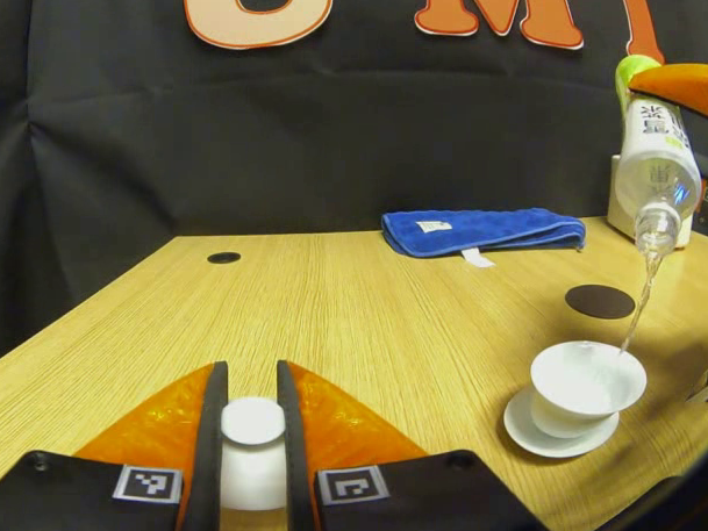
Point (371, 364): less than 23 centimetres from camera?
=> no
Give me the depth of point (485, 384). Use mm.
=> roughly 286 millimetres
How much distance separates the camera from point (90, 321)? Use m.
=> roughly 0.337 metres
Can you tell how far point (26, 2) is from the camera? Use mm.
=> roughly 300 millimetres
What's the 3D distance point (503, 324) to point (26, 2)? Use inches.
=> roughly 37.5 inches
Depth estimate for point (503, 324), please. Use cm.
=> roughly 37.9 centimetres
